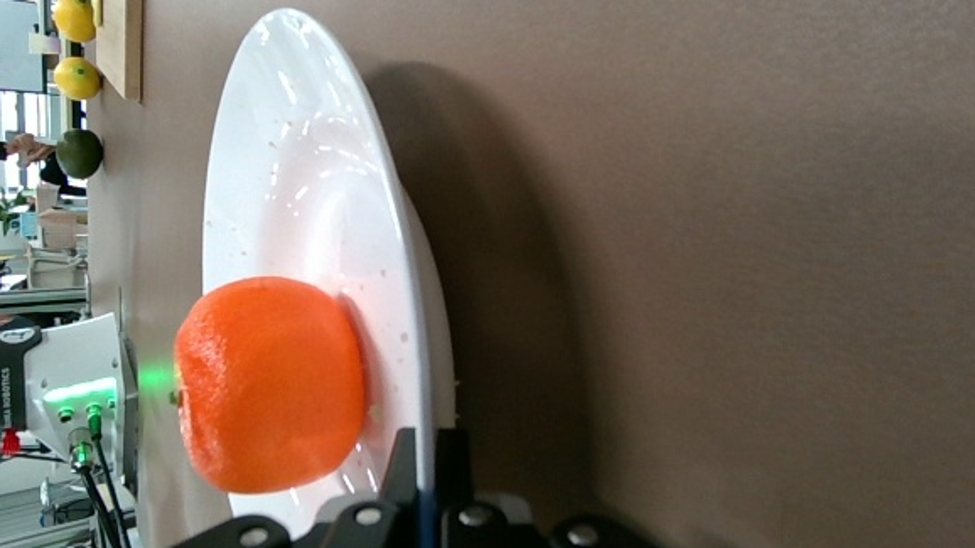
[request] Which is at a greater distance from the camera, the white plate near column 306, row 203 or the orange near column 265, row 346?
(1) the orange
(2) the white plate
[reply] 2
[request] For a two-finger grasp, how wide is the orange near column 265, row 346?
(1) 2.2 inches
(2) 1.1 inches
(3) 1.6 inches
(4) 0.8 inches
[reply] 1
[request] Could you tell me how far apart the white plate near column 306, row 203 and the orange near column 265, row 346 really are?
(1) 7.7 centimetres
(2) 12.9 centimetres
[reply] 1
